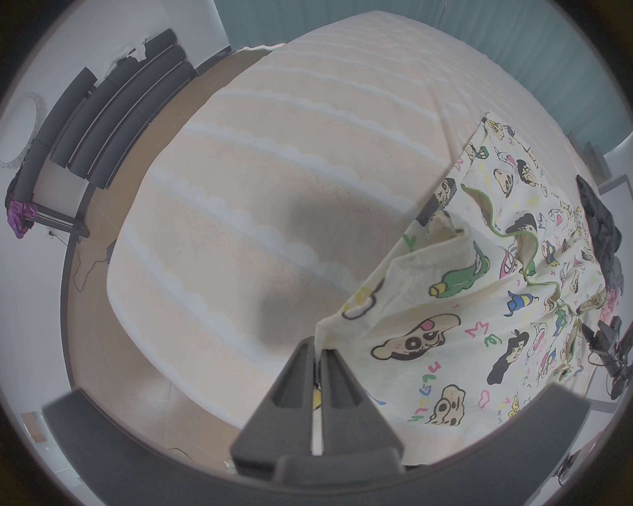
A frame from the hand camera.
Which of the point at (306, 99) or the point at (459, 150) is the shorter distance from the camera? the point at (459, 150)
Which lies at a shorter distance from the camera: the point at (391, 240) or the point at (375, 140)? the point at (391, 240)
depth from camera for the point at (249, 306)
Round it. around 5 in
depth from camera for the point at (209, 338)
Round it. around 4 in
